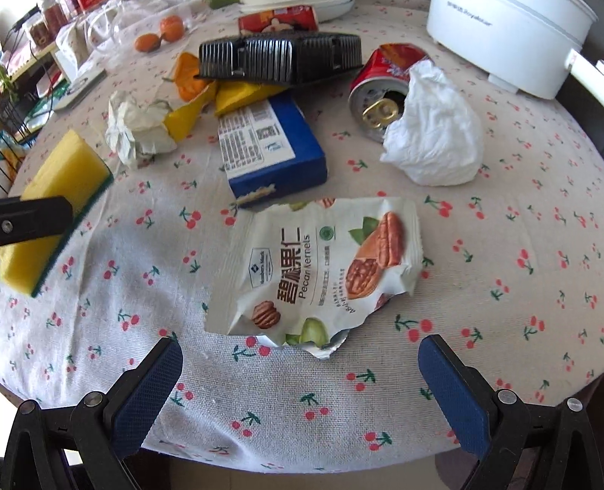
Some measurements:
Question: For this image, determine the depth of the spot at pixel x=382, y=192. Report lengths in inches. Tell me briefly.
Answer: The distance between the lens and the spot at pixel x=382, y=192 is 6.1 inches.

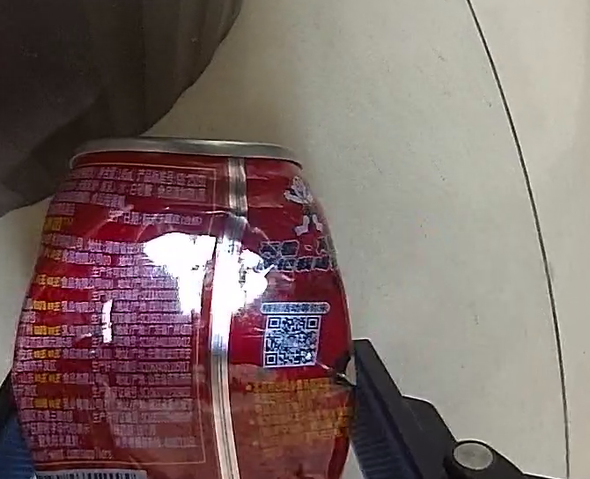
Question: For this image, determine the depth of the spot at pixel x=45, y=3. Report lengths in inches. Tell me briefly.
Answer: The distance between the lens and the spot at pixel x=45, y=3 is 2.6 inches.

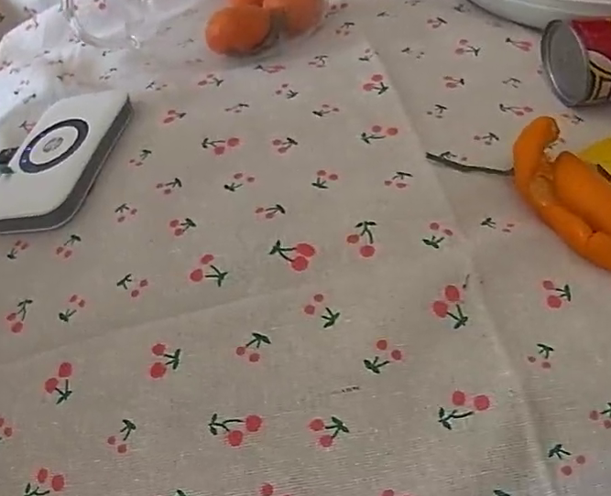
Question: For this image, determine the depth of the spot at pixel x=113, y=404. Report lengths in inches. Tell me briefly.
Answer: The distance between the lens and the spot at pixel x=113, y=404 is 7.7 inches.

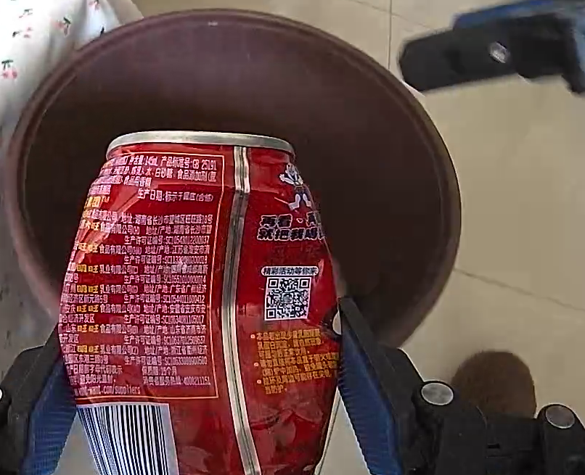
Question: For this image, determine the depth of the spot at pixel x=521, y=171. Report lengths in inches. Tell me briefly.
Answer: The distance between the lens and the spot at pixel x=521, y=171 is 29.4 inches.

